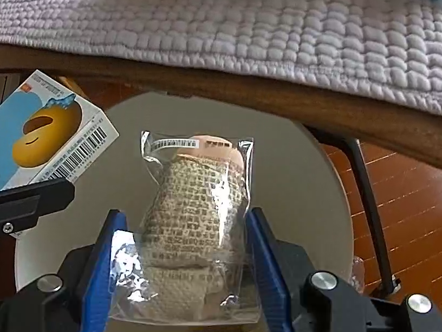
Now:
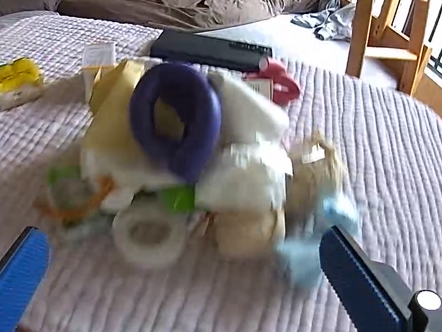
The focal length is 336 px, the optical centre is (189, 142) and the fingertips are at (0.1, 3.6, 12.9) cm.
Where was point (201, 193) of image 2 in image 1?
out of view
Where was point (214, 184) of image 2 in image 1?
out of view
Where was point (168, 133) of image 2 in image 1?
out of view
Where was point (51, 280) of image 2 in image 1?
[188, 19]
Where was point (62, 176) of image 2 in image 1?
out of view
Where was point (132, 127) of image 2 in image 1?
out of view
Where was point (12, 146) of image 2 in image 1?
out of view
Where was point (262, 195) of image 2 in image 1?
out of view
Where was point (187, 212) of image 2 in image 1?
out of view
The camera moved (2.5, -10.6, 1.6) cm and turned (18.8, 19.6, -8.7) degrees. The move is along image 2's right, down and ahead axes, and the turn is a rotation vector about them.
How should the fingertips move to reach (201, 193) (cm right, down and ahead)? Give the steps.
In image 1: out of view, so can't triangulate
Depth: about 21.2 cm
Right of the camera = (x - centre x) * depth / focal length = (201 - 189) * 21.2 / 336 = 0.8 cm
Down from the camera = (y - centre y) * depth / focal length = (193 - 142) * 21.2 / 336 = 3.2 cm
Offset = (right, down, depth) - fingertips = (0.8, 3.2, 21.2) - (0.1, 3.6, 12.9) = (0.7, -0.4, 8.3) cm
Would the fingertips close on that exact spot? no
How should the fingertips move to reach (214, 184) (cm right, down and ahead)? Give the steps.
In image 1: out of view, so can't triangulate
Depth: about 20.4 cm
Right of the camera = (x - centre x) * depth / focal length = (214 - 189) * 20.4 / 336 = 1.5 cm
Down from the camera = (y - centre y) * depth / focal length = (184 - 142) * 20.4 / 336 = 2.5 cm
Offset = (right, down, depth) - fingertips = (1.5, 2.5, 20.4) - (0.1, 3.6, 12.9) = (1.4, -1.1, 7.5) cm
Would the fingertips close on that exact spot? no
